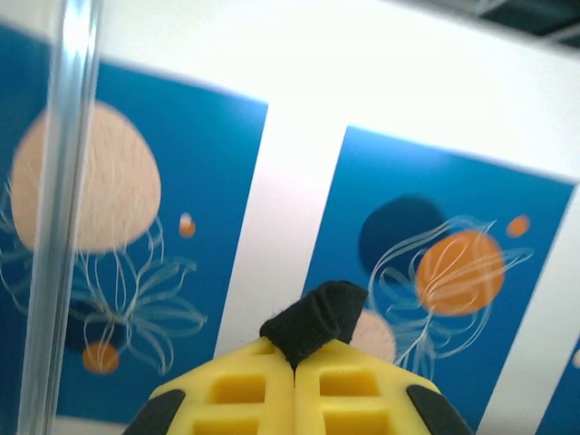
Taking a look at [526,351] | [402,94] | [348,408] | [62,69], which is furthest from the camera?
[526,351]

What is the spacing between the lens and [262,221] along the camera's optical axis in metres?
0.574

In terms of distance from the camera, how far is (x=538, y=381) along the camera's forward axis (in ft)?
2.244

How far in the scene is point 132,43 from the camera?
1.647 feet

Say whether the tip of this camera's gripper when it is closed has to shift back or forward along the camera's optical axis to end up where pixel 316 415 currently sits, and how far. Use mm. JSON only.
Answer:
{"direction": "back", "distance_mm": 37}

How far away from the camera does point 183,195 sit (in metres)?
0.555

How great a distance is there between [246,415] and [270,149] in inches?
20.05

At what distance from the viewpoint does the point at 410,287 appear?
0.619m

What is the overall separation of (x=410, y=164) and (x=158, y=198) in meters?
0.402

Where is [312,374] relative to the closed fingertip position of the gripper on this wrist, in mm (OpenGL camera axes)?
(3, 4, 25)

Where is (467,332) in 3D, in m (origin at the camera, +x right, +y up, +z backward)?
(0.323, -0.211, -0.648)

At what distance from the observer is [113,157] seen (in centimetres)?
53.4

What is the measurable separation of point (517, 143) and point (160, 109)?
0.566 m

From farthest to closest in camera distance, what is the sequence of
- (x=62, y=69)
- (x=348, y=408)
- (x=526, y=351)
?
(x=526, y=351), (x=62, y=69), (x=348, y=408)

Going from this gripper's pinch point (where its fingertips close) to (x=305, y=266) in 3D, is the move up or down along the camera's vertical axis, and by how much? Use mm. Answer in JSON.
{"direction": "down", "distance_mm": 48}

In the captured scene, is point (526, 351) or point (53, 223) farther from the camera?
point (526, 351)

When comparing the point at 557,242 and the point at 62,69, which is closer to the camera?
the point at 62,69

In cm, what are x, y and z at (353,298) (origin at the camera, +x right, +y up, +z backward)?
(1.6, -2.1, -9.3)

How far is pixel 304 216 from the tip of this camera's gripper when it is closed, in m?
0.486

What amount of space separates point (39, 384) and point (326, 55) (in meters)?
0.701

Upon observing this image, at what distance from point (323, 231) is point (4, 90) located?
47.0cm

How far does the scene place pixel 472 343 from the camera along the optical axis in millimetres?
655

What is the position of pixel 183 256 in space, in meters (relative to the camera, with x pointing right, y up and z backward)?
(-0.174, -0.063, -0.578)

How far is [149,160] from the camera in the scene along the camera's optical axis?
0.540 meters

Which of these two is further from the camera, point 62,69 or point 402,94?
point 402,94

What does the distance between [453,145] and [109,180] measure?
54.3 cm

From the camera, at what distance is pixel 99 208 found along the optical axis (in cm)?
55.0
